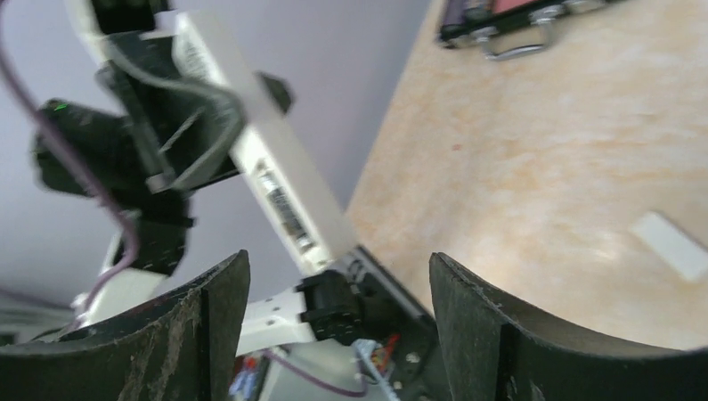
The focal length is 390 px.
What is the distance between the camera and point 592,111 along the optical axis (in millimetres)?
407

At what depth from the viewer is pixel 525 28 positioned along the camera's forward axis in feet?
1.654

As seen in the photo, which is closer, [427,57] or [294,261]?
[427,57]

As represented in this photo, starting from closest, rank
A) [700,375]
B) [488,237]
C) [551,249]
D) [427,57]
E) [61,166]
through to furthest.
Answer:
1. [700,375]
2. [61,166]
3. [551,249]
4. [488,237]
5. [427,57]

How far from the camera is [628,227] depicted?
0.350 metres

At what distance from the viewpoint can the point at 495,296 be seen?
0.330 ft

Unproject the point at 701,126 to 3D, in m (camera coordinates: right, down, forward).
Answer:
(0.291, -0.061, 0.324)

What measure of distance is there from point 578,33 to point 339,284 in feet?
1.384

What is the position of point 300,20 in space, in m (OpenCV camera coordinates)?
(-0.096, -0.322, 0.690)

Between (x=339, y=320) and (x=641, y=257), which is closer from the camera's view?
(x=641, y=257)

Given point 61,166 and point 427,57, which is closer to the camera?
point 61,166

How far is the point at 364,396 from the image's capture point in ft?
1.936

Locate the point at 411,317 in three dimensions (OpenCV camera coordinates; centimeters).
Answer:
(8.2, 16.6, 54.4)

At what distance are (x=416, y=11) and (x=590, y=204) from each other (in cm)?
55.7

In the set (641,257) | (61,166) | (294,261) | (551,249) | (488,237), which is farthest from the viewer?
(294,261)

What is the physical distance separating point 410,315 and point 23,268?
2.117ft

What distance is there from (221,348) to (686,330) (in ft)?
1.166

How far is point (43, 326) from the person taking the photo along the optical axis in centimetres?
65.4

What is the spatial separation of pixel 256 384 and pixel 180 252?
702 millimetres

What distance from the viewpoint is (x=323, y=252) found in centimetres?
17.8

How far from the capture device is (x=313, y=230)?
17.6 cm

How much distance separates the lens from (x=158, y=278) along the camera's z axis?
372 mm

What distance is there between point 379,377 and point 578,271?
32.9 centimetres
